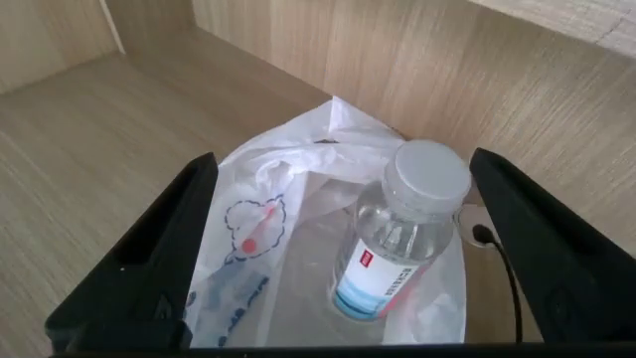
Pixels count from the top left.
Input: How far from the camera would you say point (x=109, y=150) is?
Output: about 15.6 in
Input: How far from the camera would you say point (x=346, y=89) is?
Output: about 18.8 in
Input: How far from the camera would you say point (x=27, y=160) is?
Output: about 14.7 in
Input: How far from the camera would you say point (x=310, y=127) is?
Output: about 11.8 in
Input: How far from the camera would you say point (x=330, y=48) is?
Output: about 17.7 in
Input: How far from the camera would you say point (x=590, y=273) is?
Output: about 2.7 in
